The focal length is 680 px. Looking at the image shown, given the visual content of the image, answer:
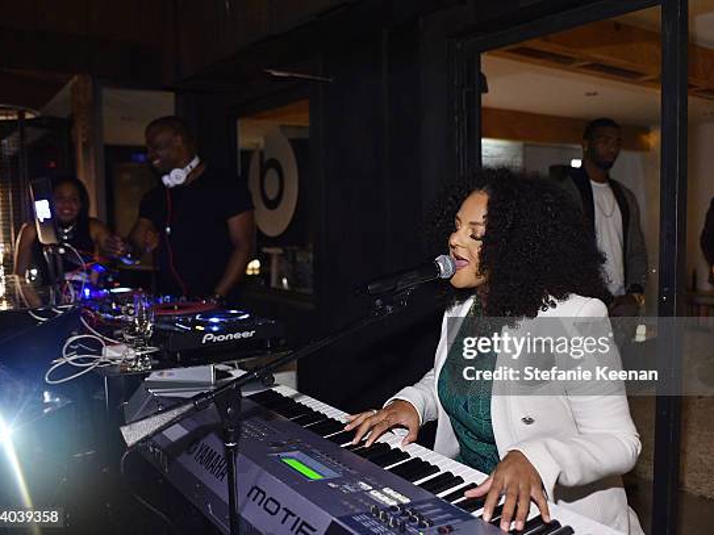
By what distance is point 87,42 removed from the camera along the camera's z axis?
4.91 meters

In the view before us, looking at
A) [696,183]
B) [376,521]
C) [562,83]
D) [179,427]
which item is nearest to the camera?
[376,521]

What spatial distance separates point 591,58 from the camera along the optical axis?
14.4 ft

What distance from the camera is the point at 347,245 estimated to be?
12.3 ft

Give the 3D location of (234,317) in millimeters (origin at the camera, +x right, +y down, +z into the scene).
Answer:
(-375, 153, 2104)

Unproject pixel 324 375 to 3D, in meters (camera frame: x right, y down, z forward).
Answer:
(-0.19, 0.63, 3.99)

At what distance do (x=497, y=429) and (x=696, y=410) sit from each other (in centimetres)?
360

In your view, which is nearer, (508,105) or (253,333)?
(253,333)

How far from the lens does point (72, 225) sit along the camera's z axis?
3188mm

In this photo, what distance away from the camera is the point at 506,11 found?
2.65 m

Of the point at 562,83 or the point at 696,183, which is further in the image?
the point at 562,83

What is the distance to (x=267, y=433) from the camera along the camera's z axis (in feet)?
5.08

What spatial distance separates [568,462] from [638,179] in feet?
12.9

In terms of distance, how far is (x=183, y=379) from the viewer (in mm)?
1899

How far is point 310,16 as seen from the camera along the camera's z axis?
293cm

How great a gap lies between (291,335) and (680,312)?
2.69m

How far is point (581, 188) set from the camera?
3.56 metres

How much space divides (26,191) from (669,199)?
2.92 m

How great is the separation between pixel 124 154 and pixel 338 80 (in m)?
9.00

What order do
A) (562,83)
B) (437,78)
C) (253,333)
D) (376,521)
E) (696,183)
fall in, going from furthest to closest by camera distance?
(562,83) → (696,183) → (437,78) → (253,333) → (376,521)

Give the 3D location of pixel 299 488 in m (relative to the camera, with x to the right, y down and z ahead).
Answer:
(-0.10, 0.40, 1.24)

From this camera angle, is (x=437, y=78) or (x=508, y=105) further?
(x=508, y=105)

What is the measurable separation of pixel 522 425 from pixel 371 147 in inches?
88.6
